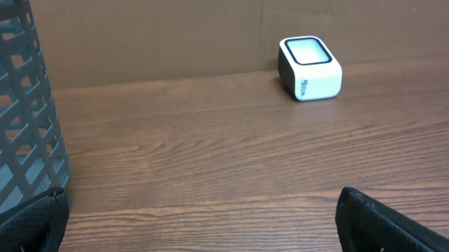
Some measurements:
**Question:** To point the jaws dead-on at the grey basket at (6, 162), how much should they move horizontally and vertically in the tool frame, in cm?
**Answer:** left: 14.4 centimeters; down: 4.8 centimeters

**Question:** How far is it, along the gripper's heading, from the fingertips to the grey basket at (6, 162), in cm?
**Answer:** 8.4 centimeters

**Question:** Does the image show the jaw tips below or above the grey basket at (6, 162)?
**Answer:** below

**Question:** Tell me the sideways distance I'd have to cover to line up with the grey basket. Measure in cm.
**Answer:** left: 14.4 centimeters

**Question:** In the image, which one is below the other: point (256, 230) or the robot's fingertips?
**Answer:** point (256, 230)

